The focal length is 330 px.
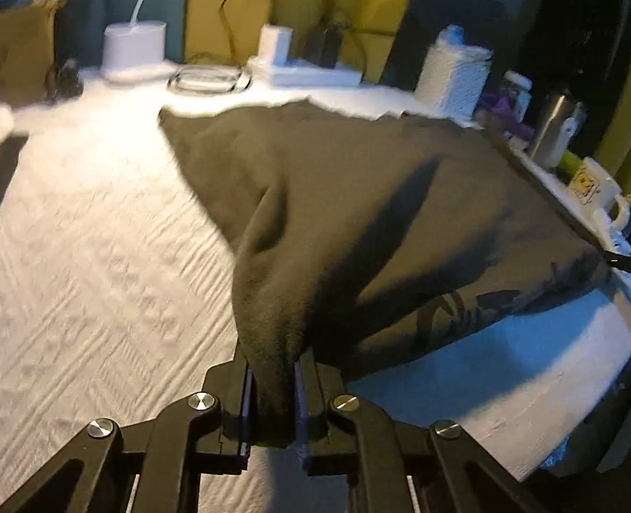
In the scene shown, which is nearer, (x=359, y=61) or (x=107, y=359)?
(x=107, y=359)

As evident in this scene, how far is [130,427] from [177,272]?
11.1 centimetres

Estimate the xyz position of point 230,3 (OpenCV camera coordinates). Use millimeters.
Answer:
(-109, -368, 358)

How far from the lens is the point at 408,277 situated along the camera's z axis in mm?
172

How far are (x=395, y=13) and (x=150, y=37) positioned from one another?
1.282ft

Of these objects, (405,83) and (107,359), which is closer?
(107,359)

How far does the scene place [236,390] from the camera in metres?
0.083

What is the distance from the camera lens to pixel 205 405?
0.240ft

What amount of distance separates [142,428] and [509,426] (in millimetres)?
192

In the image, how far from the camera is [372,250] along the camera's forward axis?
7.06 inches

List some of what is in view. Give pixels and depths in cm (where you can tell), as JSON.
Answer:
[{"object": "power strip", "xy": [308, 73], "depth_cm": 43.7}, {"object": "white basket", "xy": [452, 73], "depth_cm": 47.6}, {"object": "white textured bedspread", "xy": [89, 276], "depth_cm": 14.5}, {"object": "dark olive garment", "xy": [356, 201]}]

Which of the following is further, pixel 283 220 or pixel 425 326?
pixel 283 220

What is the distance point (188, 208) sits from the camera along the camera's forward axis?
203 mm

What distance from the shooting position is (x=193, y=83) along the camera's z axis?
36.5 cm

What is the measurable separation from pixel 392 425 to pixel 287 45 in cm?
48.5

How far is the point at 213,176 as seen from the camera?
22.0 cm

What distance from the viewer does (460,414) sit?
5.98 inches

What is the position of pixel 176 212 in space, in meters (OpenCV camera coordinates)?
(-0.089, -0.029, 0.197)
